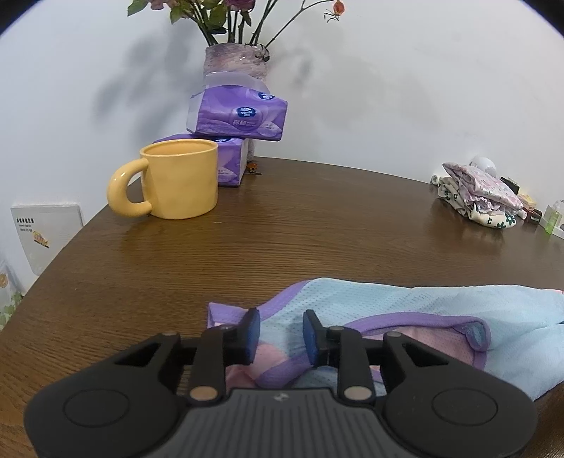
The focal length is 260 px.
### How far would I have to move to get from the surface at (362, 48) to the yellow mug seen at (176, 180) in a straight line in inches? No need to be exact.
21

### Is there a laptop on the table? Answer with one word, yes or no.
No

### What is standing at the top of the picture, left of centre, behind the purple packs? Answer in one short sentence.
It is a vase holding flowers.

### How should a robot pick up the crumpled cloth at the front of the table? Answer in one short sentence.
Pinch a raised fold of the fabric and lift it gently.

### The yellow mug seen at (176, 180) — depth in inches? No need to be exact.
10

